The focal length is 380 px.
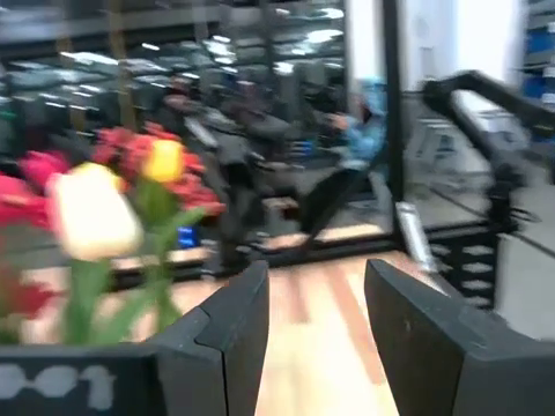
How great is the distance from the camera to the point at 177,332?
6.5cm

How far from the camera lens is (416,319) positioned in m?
0.073

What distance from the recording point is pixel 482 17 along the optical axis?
3937mm

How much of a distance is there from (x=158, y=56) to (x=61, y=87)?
1208 mm

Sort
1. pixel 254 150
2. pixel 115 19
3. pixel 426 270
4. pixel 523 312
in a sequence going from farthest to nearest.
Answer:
pixel 115 19 → pixel 523 312 → pixel 426 270 → pixel 254 150

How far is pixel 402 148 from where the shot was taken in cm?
75.1

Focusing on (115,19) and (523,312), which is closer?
(523,312)

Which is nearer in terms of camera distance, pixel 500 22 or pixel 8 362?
pixel 8 362

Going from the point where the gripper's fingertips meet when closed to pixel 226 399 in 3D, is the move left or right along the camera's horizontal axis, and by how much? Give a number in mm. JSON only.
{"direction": "left", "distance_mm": 21}

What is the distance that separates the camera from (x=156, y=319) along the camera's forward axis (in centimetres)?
55.0

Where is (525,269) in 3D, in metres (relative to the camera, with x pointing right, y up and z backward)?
(1.631, -0.406, -2.396)

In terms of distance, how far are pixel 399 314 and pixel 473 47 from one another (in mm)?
4775

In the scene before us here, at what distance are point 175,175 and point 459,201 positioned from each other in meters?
3.717

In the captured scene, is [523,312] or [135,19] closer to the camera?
[523,312]

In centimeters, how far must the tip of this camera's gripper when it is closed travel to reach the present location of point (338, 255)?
71.8

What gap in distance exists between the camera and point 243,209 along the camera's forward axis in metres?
0.548

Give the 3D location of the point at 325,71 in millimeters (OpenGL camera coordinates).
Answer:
(620, 1764, -4817)

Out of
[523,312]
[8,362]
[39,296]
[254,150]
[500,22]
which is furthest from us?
[500,22]

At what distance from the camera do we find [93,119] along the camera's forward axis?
15.279 feet

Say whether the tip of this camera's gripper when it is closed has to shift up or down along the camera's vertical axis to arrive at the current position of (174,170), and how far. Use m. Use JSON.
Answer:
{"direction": "up", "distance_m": 0.063}

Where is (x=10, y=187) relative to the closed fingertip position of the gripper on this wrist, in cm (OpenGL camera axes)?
(-15.2, 3.1, -8.9)

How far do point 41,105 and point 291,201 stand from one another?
504.4 centimetres

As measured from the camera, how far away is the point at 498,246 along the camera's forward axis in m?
0.816

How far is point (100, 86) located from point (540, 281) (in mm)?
4849

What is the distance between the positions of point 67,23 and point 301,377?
520.6cm

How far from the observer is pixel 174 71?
4.656m

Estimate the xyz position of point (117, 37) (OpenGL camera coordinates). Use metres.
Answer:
(-1.912, 2.039, -4.510)
